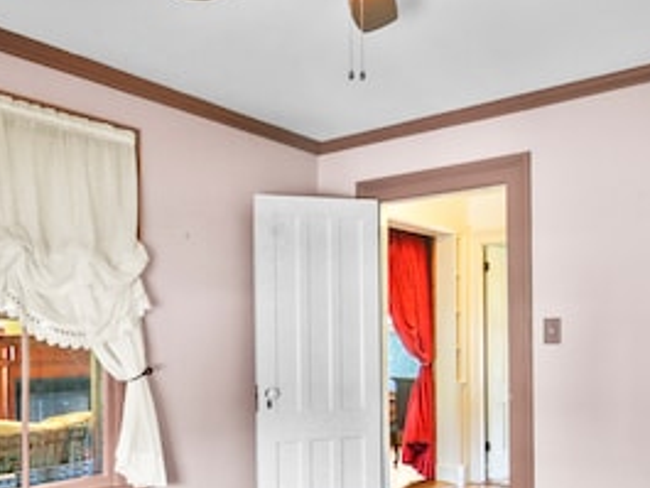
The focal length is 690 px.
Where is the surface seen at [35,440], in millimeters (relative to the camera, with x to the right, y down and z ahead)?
(-1323, 891, 2943)

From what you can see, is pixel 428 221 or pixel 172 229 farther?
pixel 428 221

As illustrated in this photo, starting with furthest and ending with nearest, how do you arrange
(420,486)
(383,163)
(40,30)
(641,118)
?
(420,486) → (383,163) → (641,118) → (40,30)

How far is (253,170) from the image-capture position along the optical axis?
4.23m

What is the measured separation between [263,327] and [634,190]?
201 cm

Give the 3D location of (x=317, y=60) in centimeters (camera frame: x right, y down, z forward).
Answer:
(-5, -83, 339)

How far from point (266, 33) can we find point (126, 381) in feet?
5.59

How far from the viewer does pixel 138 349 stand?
10.8ft

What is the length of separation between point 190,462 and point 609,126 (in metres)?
2.73

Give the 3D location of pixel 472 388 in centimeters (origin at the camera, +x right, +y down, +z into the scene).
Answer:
(133, 135, 632)

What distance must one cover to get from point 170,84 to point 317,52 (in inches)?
32.4

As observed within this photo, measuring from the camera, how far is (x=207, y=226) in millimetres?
3866

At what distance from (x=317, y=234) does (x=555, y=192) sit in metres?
1.32

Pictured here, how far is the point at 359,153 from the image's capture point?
180 inches

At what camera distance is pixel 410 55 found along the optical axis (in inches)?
133

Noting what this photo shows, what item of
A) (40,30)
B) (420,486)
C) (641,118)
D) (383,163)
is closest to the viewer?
(40,30)

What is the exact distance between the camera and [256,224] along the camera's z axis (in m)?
4.04

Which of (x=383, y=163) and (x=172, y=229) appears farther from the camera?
(x=383, y=163)

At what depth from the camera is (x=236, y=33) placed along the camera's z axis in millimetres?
3084

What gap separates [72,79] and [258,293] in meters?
1.48

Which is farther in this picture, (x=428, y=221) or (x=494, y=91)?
(x=428, y=221)

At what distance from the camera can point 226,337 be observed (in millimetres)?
3884

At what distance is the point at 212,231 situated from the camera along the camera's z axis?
153 inches
